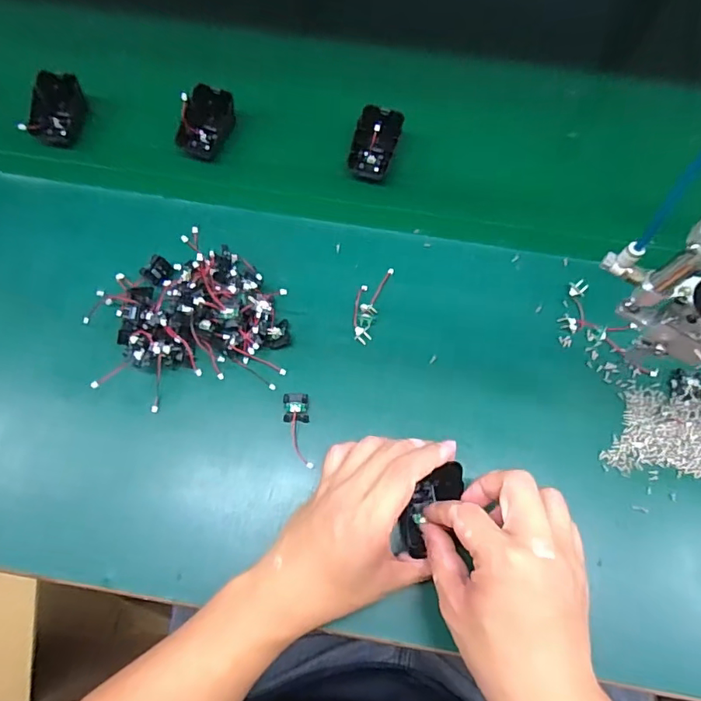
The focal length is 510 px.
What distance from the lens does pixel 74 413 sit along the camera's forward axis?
0.436 metres

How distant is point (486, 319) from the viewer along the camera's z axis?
0.467m

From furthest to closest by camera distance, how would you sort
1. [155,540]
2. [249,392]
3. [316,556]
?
1. [249,392]
2. [155,540]
3. [316,556]

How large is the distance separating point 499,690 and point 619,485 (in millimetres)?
203

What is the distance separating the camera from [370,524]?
33.6 cm

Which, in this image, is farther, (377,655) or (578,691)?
(377,655)

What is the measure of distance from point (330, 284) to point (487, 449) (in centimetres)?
20.3

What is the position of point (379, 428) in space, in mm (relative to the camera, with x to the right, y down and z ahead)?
(25, 67, 439)

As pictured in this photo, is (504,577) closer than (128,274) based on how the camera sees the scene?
Yes

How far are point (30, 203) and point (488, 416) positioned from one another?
18.54 inches

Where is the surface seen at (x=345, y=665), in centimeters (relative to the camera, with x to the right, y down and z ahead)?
(-0.5, 30.5, 49.5)

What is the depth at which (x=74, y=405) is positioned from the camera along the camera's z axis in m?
0.438

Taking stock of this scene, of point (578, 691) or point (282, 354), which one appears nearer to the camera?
point (578, 691)

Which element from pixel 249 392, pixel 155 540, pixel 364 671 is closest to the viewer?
pixel 155 540

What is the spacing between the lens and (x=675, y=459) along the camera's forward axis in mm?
423

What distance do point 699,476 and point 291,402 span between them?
341 mm

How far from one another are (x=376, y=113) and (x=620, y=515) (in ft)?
1.385

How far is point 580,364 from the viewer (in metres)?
0.452

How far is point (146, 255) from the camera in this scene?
482 millimetres

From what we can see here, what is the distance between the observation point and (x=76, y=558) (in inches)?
15.44

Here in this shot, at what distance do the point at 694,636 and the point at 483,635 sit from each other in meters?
0.203

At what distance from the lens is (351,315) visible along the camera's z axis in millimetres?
463

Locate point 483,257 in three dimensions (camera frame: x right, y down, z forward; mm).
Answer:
(126, -88, 484)
